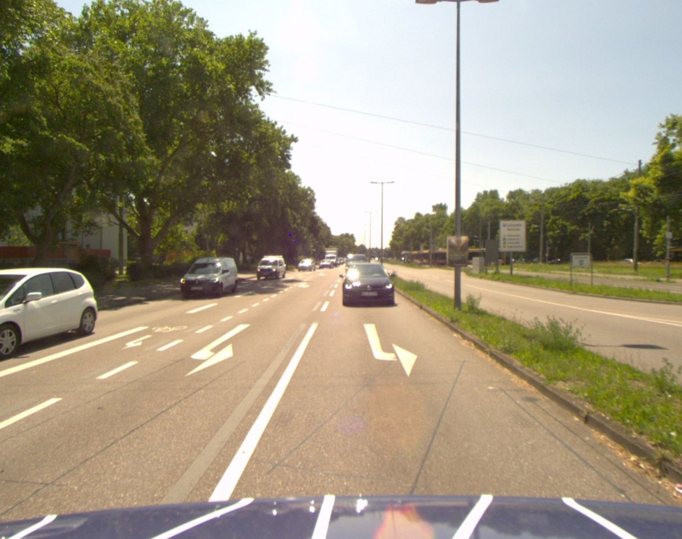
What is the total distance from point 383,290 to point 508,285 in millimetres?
16616

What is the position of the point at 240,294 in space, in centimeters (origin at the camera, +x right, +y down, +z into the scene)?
(-508, 122, 2293)

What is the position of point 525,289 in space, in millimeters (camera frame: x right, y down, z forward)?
(10678, 1137, 27519)

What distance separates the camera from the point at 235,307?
55.2ft

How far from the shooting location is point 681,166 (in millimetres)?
40350

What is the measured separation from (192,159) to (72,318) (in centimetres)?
2872

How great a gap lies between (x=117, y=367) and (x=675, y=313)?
16.3 metres

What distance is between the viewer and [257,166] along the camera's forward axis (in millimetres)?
40777

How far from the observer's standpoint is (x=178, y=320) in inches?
527

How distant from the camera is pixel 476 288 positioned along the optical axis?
26.9m

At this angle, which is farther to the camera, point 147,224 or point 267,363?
point 147,224

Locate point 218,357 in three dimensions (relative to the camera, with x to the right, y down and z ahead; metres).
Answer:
(-2.20, 1.56, 8.19)

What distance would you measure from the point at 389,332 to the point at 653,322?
7.43 meters

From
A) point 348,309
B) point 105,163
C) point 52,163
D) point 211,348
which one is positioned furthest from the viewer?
point 105,163

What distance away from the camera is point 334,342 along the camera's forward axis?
373 inches

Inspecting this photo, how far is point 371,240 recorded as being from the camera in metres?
72.4

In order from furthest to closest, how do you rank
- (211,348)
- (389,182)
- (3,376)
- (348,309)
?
(389,182)
(348,309)
(211,348)
(3,376)

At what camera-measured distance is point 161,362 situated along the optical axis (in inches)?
307

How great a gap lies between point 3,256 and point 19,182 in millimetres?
7753

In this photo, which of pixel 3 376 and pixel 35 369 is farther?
pixel 35 369

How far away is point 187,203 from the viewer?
3169cm

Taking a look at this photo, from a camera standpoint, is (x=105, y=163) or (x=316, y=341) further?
(x=105, y=163)

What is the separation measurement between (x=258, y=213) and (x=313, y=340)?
146 feet
